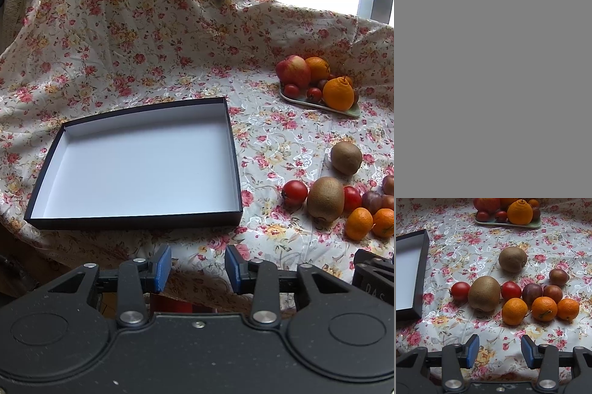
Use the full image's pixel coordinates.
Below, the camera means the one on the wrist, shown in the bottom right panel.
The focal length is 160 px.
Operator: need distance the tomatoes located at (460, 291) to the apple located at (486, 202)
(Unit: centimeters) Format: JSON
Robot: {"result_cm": 27.1}
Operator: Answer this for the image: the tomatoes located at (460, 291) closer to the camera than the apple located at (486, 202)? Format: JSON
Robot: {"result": true}
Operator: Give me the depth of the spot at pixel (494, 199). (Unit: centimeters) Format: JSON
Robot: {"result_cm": 38.0}
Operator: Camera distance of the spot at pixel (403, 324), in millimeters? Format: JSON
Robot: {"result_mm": 256}
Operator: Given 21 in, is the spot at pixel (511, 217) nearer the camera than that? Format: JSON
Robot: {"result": true}
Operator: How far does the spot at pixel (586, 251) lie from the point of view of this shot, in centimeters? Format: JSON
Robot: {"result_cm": 34.9}
